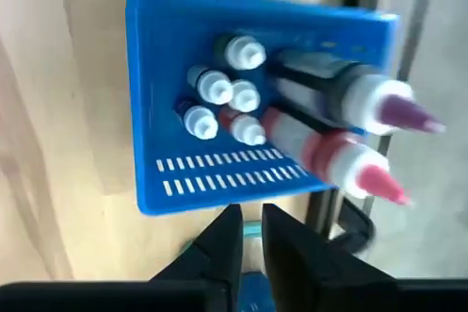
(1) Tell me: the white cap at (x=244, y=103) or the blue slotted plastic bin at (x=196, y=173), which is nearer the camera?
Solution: the white cap
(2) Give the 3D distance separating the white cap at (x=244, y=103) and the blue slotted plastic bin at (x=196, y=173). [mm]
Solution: 59 millimeters
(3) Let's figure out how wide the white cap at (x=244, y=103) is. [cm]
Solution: 1.5 centimeters
